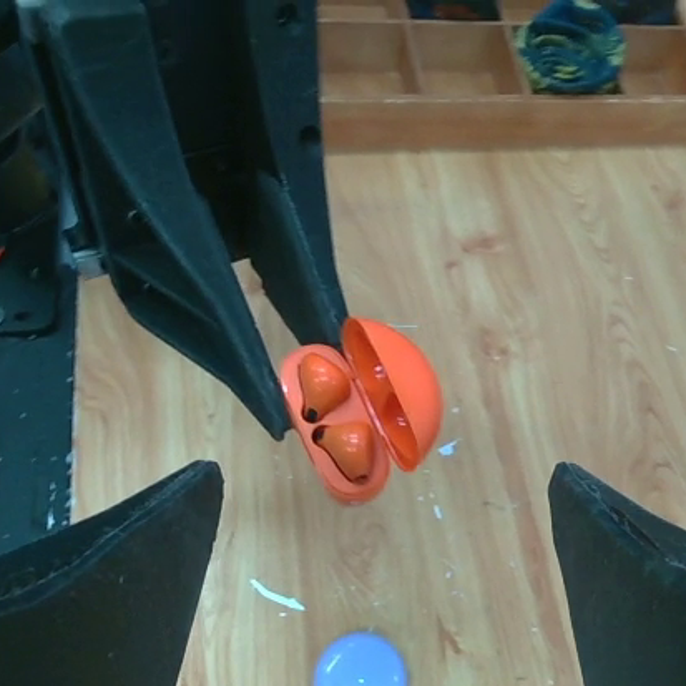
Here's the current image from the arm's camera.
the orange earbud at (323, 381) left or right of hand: left
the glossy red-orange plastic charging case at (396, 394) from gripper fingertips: 34 mm
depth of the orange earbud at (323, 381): 181 mm
